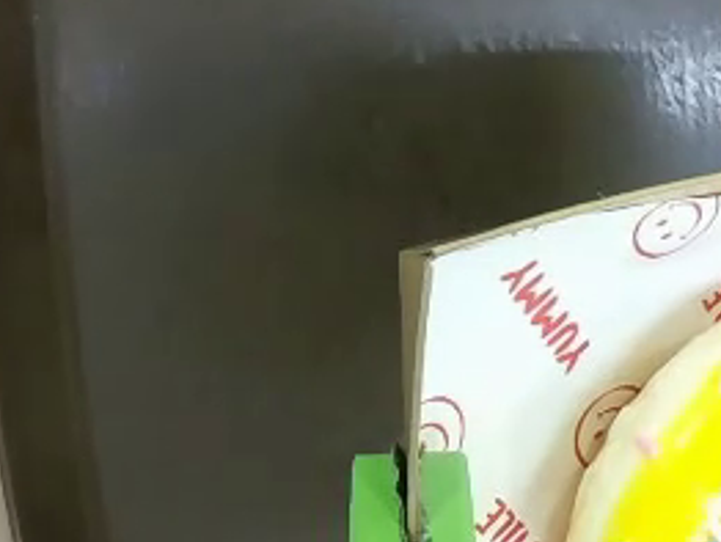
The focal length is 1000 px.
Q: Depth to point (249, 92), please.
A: 303 mm, roughly.
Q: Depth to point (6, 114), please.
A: 298 mm, roughly.
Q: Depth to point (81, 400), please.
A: 332 mm, roughly.
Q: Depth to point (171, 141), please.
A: 307 mm, roughly.
